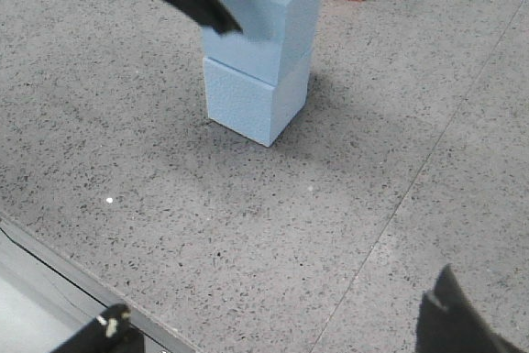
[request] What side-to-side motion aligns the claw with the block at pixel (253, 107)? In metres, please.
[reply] 0.015 metres left
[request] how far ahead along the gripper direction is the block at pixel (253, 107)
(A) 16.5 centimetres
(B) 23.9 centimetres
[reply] (B) 23.9 centimetres
